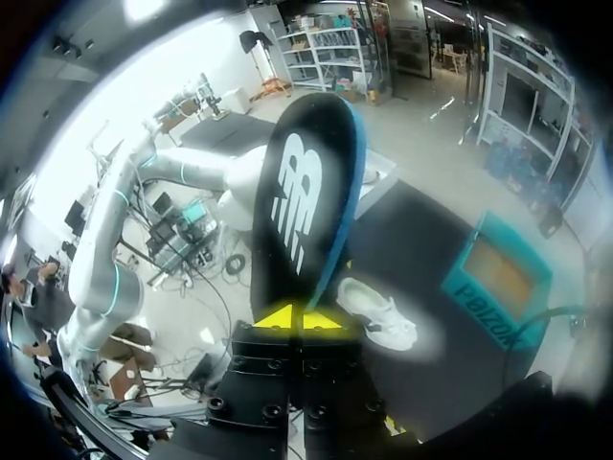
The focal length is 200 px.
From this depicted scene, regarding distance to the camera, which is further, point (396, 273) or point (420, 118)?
point (420, 118)

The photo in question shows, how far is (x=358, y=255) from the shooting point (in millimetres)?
675

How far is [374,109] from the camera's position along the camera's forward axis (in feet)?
8.872

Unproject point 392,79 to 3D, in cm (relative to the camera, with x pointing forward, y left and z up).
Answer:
(268.5, -172.8, 287.6)

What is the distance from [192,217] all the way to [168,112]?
1253mm

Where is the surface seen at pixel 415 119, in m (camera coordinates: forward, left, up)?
(2.342, -1.739, 1.708)

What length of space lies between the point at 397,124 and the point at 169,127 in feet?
13.153

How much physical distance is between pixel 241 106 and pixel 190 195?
248.0 centimetres

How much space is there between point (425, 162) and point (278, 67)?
4.223 metres

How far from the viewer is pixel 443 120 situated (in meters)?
2.196

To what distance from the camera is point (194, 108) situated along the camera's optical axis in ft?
9.865

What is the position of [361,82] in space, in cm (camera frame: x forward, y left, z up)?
(267.8, -106.2, 258.4)

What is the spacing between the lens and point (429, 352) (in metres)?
0.432

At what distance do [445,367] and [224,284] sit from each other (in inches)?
66.62

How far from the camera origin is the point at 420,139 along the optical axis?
2.076 metres

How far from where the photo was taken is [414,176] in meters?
1.802

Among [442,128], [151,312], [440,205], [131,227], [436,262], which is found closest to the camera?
[436,262]

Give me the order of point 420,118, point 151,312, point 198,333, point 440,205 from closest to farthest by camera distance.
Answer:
point 440,205, point 198,333, point 151,312, point 420,118

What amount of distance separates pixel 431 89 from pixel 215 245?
5.049m

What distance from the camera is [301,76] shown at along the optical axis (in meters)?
4.124

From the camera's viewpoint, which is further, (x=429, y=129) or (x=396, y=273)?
(x=429, y=129)

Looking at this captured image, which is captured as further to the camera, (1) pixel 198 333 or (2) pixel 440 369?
(1) pixel 198 333

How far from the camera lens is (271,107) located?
367.6 cm
